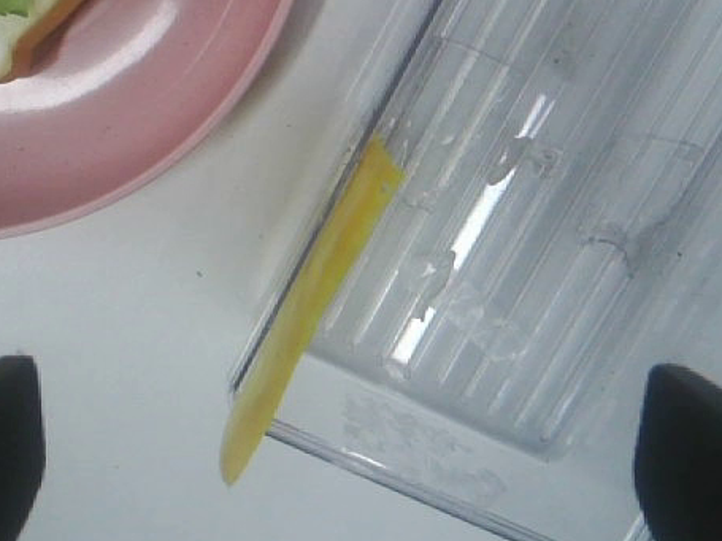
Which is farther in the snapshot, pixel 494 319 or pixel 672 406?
pixel 494 319

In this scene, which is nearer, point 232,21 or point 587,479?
point 232,21

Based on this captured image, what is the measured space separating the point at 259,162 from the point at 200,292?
0.155 feet

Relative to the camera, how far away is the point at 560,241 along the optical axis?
0.875ft

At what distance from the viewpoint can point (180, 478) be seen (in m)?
0.278

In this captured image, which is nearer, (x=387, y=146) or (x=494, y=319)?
(x=387, y=146)

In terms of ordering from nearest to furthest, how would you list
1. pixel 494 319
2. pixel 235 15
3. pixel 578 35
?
pixel 235 15 → pixel 578 35 → pixel 494 319

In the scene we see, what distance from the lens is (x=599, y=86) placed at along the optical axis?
252mm

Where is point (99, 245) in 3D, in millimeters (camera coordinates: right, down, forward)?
(-83, -8, 250)

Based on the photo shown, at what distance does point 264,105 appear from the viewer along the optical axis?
24.3 cm

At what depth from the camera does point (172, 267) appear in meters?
0.255

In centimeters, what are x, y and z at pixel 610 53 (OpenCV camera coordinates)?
(7.9, -6.9, 25.0)

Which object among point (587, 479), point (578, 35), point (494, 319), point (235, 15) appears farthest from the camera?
point (587, 479)

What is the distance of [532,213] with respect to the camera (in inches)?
10.33

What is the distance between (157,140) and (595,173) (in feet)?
0.460

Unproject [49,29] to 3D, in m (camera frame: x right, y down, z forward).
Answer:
(-0.086, -0.067, 0.216)

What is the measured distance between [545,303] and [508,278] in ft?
0.053

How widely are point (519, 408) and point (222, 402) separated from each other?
0.338ft

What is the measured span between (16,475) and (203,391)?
0.159 meters

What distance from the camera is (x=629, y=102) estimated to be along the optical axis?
10.05 inches

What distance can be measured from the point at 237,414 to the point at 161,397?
86 mm

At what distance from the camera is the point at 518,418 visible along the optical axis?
11.21 inches

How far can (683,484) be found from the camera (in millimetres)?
112
